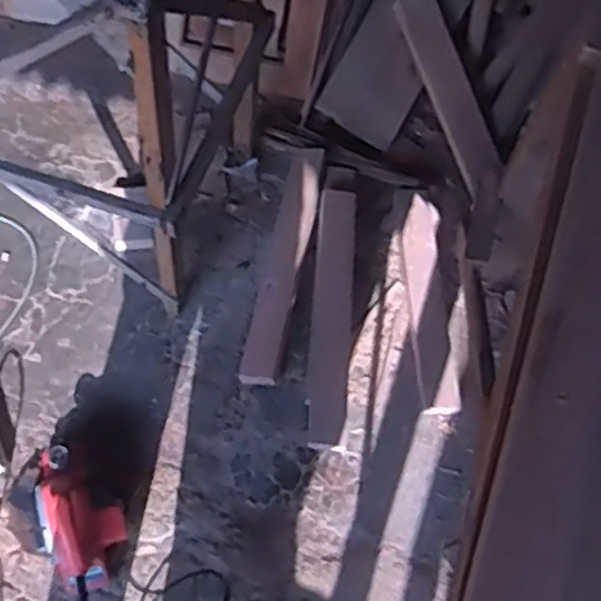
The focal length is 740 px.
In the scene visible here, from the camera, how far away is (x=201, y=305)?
154.2cm

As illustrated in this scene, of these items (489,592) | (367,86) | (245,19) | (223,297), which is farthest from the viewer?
(367,86)

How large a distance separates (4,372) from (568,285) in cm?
106.5

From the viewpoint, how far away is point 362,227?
1644 millimetres

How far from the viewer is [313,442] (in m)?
1.417

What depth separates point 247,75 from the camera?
1363 millimetres

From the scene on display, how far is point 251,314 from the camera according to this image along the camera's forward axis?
152.1 cm

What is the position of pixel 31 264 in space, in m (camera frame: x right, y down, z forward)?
(-0.567, -0.076, 1.543)

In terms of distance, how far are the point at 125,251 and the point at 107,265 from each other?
4.9 centimetres

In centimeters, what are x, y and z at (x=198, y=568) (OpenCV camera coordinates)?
(-18.1, 47.8, 128.9)

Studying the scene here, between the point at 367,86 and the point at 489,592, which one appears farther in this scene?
the point at 367,86

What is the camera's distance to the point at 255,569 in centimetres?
129.3

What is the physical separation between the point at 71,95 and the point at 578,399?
1446 millimetres

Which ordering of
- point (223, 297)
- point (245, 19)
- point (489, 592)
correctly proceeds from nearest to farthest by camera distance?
point (489, 592) < point (245, 19) < point (223, 297)

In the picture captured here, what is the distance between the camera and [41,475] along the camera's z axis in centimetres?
128.6

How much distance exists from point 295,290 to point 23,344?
559mm

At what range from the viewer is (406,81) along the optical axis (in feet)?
5.793

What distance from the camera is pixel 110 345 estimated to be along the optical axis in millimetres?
1482

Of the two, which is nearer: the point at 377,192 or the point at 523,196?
the point at 523,196

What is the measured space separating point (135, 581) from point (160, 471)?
0.653ft

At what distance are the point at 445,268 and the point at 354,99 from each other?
1.488ft

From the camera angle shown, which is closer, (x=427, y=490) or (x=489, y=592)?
(x=489, y=592)

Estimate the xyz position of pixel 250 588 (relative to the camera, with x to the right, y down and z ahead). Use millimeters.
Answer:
(-88, 509, 1277)
